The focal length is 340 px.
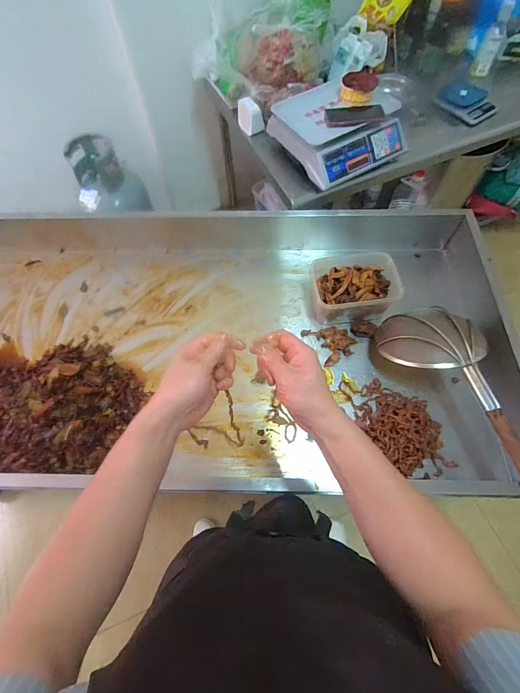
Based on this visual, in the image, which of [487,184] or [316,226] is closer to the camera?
[316,226]

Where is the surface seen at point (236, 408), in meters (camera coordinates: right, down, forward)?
(-0.062, 0.164, 0.897)

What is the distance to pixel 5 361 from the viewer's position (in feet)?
2.978

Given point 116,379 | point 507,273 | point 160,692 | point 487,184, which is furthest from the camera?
point 507,273

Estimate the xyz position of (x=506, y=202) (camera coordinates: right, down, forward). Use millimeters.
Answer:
(1114, -650, 1533)

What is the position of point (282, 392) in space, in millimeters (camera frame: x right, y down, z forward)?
(25, 51, 381)

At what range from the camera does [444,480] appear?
0.852m

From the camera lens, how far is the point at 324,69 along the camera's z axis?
1068 millimetres

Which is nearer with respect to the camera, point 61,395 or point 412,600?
point 412,600

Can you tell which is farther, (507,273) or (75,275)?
(507,273)

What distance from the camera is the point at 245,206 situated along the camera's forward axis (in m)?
1.613

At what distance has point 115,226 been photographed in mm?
1117

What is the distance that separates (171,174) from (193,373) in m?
1.377

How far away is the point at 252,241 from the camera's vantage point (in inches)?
43.48

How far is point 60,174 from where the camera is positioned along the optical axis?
4.995 feet

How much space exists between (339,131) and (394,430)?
766 millimetres

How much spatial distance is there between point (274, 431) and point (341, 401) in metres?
0.190

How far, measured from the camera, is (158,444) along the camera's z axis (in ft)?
1.246

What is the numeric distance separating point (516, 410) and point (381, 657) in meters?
0.692

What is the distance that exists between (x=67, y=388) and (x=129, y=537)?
585mm

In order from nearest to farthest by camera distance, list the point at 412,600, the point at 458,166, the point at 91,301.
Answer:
the point at 412,600
the point at 91,301
the point at 458,166

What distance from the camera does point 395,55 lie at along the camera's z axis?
1078 mm

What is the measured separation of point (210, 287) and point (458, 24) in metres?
1.140
